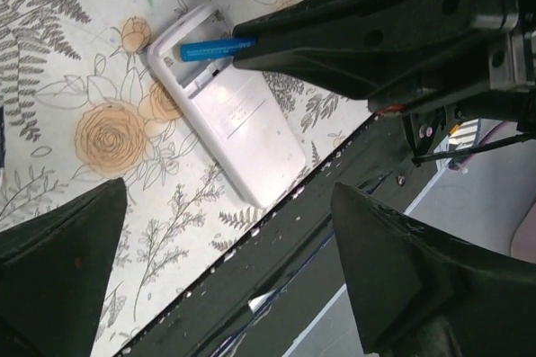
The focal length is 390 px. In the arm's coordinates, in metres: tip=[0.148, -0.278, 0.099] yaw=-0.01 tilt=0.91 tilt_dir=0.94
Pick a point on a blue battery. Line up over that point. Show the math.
Blue battery: pixel (208, 50)
Going straight down, the gripper lands at: (136, 156)
Offset right in the picture ≈ 0.032 m
Offset up in the picture ≈ 0.058 m
Picture right, in the arm's axes = (cos(yaw), sin(yaw)) = (cos(-0.01), sin(-0.01)) = (1.000, -0.010)
Picture up, in the arm's axes = (-sin(yaw), cos(yaw)) = (0.010, 1.000)
Move = offset right × picture right + offset up × picture up = 0.032 × (1.000, -0.010) + 0.058 × (0.010, 1.000) = (0.033, 0.058) m
New position = tip + move = (0.148, -0.278) + (0.033, 0.058) = (0.181, -0.220) m
Distance to move = √(0.033² + 0.058²) = 0.067 m
Lined up to begin with (within 0.02 m)? 0.067 ≥ 0.02, so no
